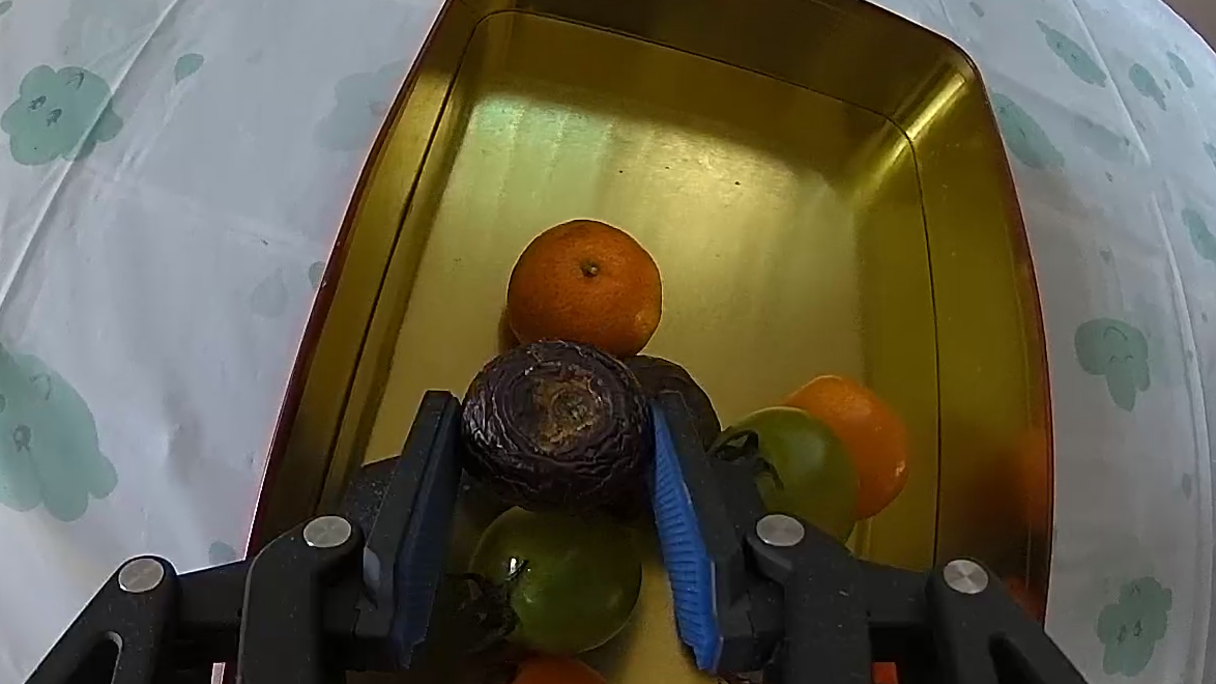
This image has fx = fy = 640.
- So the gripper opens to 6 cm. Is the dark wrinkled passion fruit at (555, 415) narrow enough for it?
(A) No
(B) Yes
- (B)
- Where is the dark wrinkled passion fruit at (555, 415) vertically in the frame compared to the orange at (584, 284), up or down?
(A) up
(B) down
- (B)
